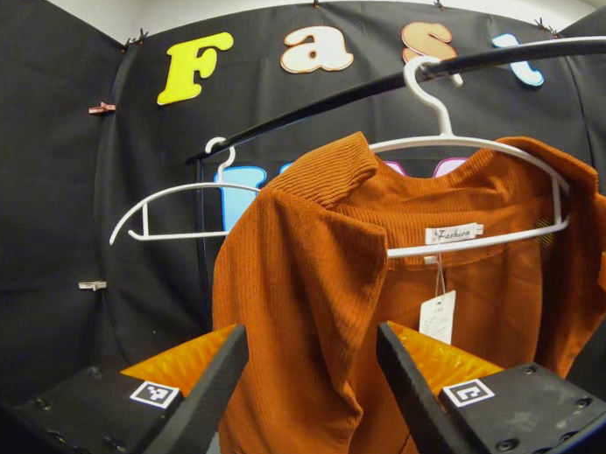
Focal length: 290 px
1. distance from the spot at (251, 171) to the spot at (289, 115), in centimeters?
47.0
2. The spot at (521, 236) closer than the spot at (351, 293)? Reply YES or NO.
NO.
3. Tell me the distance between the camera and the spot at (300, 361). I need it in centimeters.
20.0
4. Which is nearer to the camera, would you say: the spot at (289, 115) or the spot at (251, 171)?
spot at (289, 115)
